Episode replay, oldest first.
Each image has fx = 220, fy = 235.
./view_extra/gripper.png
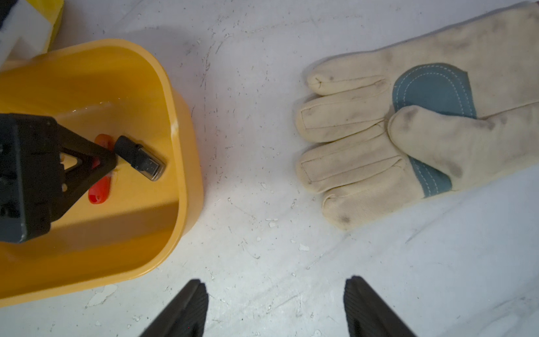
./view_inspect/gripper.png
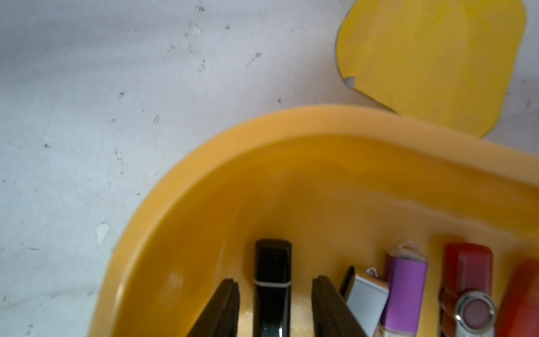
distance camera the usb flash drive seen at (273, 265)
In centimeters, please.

10.0

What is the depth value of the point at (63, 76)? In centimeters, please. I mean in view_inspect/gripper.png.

11.5

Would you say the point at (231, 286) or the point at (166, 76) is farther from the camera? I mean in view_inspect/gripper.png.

point at (166, 76)

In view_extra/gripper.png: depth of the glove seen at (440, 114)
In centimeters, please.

18.7

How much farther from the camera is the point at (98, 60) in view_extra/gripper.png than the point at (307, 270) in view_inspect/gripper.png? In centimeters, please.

6.1

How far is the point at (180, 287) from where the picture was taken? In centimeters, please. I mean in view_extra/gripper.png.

22.0

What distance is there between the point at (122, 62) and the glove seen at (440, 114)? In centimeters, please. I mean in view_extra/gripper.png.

26.8

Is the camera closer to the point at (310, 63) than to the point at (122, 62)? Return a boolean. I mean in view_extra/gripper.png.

false

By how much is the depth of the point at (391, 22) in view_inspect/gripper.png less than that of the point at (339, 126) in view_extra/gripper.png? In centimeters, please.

10.4

